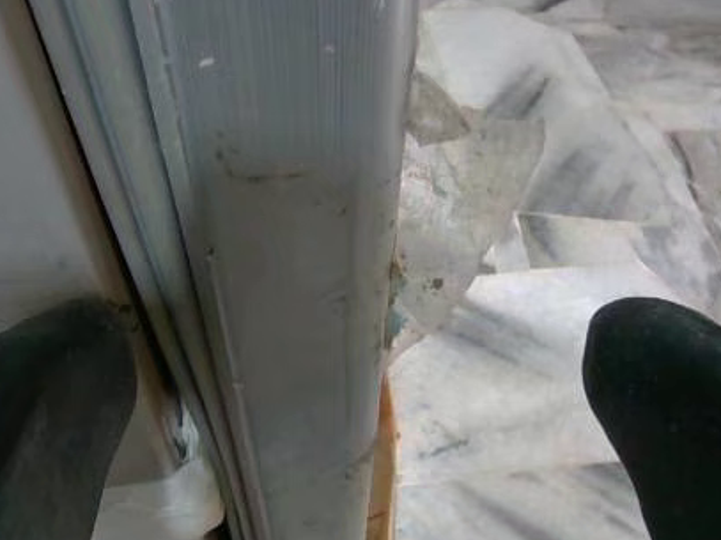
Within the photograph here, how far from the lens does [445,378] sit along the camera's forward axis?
97.9cm

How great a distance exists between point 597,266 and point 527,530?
45.4cm

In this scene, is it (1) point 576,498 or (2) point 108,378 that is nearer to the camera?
(2) point 108,378

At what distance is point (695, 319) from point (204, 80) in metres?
0.063

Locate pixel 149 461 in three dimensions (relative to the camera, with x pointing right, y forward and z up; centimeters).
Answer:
(-3.7, 12.4, -3.4)

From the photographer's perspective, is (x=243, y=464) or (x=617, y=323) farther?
(x=243, y=464)

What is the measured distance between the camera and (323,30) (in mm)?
73

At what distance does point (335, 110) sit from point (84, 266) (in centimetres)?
3.7

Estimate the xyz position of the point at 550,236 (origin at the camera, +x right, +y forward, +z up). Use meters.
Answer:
(0.301, 1.170, 0.053)

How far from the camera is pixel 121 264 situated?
9.5 cm

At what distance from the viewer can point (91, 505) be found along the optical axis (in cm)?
8.5

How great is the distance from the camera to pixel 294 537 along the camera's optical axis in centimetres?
16.7

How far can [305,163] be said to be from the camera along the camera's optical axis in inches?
3.31

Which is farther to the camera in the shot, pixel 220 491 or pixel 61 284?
pixel 220 491

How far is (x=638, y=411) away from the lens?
90mm

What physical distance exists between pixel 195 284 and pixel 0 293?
0.081ft

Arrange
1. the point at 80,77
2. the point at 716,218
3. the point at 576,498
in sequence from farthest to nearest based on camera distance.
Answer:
1. the point at 716,218
2. the point at 576,498
3. the point at 80,77

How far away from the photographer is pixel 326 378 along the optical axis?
0.390 feet

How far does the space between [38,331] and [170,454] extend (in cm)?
5.3

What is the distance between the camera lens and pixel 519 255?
1138 millimetres

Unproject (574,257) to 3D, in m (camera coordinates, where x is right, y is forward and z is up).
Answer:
(0.332, 1.143, 0.018)

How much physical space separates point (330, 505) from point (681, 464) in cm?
9.3

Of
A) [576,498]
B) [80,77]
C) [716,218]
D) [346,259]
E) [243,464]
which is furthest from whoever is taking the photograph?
[716,218]
